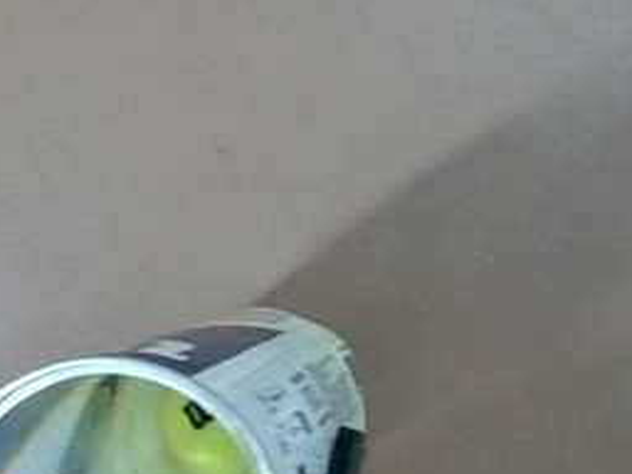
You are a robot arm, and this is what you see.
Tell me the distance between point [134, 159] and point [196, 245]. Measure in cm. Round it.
4 cm
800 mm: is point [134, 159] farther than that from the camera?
No
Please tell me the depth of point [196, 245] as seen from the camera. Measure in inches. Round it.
15 in
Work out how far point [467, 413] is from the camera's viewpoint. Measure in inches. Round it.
15 in
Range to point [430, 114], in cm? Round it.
37 cm
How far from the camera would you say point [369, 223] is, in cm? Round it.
38 cm
